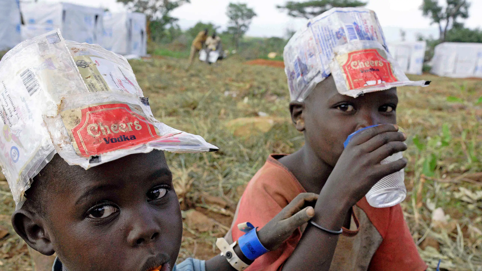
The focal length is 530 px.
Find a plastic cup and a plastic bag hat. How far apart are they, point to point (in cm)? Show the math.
Plastic cup: at (386, 184), depth: about 70.3 cm
Plastic bag hat: at (68, 110), depth: about 45.1 cm
Difference across the image: about 35.3 cm
Depth difference = 70.3 - 45.1 = 25.2 cm
Straight-line distance = sqrt(difference across the image^2 + depth difference^2) = sqrt(35.3^2 + 25.2^2) = 43.4 cm
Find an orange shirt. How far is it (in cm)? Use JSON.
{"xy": [353, 250], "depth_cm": 72.6}
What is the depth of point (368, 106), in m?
0.674
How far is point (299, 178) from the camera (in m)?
0.734
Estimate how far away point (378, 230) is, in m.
0.743
